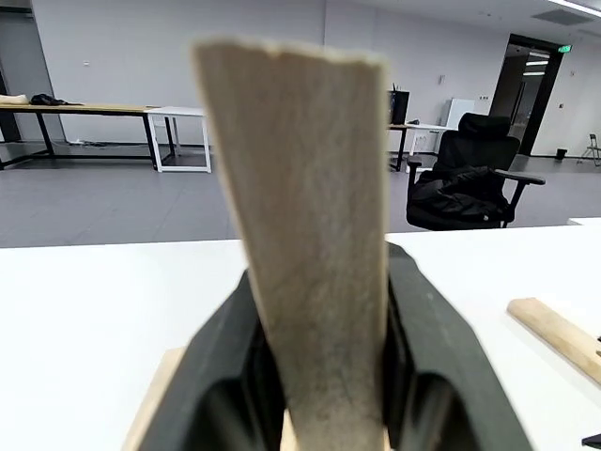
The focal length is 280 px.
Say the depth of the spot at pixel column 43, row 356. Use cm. roughly 26.8 centimetres
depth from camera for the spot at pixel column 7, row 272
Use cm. roughly 37.1 centimetres
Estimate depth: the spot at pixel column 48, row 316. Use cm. roughly 31.3 centimetres
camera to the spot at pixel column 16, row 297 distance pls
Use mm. roughly 333 millimetres
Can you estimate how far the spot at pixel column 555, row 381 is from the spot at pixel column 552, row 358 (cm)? roughly 3.7 centimetres
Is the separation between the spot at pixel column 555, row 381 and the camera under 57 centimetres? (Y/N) Y
